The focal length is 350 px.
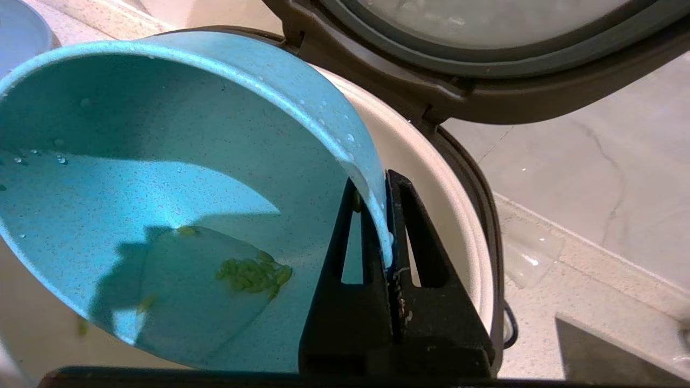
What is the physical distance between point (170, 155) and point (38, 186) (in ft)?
0.137

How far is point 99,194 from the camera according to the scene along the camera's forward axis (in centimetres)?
12.0

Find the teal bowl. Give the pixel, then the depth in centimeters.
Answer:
[162, 178], 13.8 centimeters

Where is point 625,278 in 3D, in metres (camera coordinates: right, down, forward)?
(0.384, 0.117, 0.473)

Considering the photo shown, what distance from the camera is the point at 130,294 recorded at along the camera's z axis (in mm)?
124

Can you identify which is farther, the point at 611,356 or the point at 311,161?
the point at 611,356

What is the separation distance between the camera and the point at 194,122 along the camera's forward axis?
5.02 inches

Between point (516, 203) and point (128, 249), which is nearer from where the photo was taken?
point (128, 249)

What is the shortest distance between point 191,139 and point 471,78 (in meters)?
0.181

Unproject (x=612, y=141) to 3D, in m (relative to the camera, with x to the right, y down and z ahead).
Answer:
(0.283, -0.056, 0.367)

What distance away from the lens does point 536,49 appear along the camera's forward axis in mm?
198

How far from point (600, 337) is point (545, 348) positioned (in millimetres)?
104

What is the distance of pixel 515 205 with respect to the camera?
0.448m

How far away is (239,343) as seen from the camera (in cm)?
13.7

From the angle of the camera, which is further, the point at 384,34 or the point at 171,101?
the point at 384,34

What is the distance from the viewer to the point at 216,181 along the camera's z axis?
148 mm

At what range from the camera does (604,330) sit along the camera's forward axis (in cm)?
43.3

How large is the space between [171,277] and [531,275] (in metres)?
0.438

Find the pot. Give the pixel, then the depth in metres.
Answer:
[431, 178], 0.229 metres
